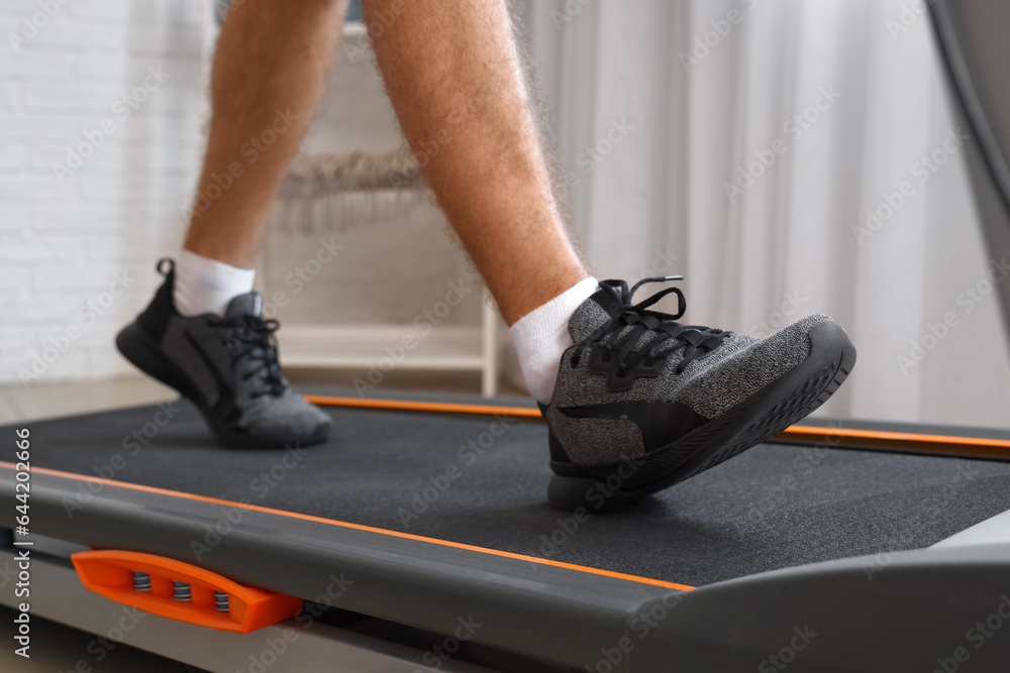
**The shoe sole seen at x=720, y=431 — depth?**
113.1 cm.

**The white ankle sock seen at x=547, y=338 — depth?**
125.0 cm.

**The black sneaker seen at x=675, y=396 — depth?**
116.0 cm.

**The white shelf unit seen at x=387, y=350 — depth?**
305.1 cm.

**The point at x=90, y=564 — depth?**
129.1 cm.

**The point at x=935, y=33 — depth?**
190.6 cm.

